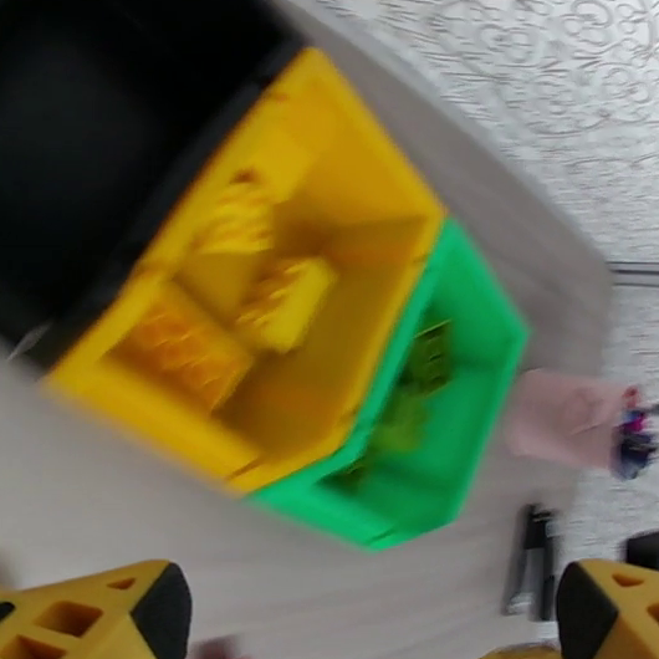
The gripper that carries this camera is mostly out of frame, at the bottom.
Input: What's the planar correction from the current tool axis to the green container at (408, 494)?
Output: It's 3.3cm right and 15.6cm down.
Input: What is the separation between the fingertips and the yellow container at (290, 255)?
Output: Estimated at 23.4cm.
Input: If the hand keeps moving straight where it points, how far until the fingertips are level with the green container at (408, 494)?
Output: That'd be 19.7cm.
